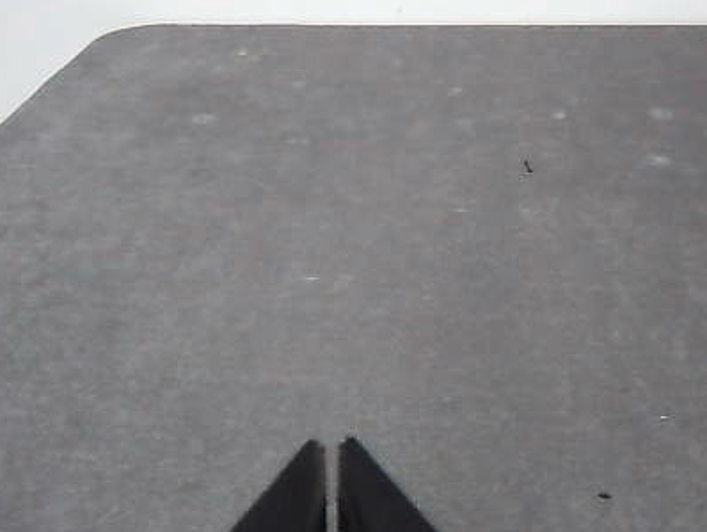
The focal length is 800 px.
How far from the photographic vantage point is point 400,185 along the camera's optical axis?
0.453m

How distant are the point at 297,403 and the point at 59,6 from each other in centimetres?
53.8

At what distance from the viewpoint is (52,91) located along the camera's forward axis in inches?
23.15

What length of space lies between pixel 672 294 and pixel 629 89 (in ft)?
0.822

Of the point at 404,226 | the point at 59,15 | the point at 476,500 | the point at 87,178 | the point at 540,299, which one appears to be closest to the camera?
the point at 476,500

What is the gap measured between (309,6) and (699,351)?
481 mm

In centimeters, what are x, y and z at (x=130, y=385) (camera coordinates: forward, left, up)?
(31.4, 8.7, -4.7)

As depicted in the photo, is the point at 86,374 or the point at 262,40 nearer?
the point at 86,374

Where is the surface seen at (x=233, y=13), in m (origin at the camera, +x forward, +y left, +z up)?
(0.701, 0.104, 0.219)

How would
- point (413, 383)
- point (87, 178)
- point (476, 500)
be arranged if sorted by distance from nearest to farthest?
point (476, 500) → point (413, 383) → point (87, 178)

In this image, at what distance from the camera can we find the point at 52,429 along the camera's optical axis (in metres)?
0.293

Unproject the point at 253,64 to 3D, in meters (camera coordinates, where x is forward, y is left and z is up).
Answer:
(0.631, 0.079, 0.157)

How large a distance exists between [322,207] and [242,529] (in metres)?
0.346

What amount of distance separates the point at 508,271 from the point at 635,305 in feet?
0.188

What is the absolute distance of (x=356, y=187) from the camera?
1.481 ft

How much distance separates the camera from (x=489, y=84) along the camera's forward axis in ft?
1.913

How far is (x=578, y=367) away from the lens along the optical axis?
0.321 metres

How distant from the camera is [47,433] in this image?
11.51 inches

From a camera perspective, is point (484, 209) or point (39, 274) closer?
point (39, 274)

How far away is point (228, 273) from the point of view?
1.248 feet

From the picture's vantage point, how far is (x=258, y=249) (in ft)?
1.303

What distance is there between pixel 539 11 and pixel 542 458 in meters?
0.504

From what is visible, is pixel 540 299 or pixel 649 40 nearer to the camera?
pixel 540 299
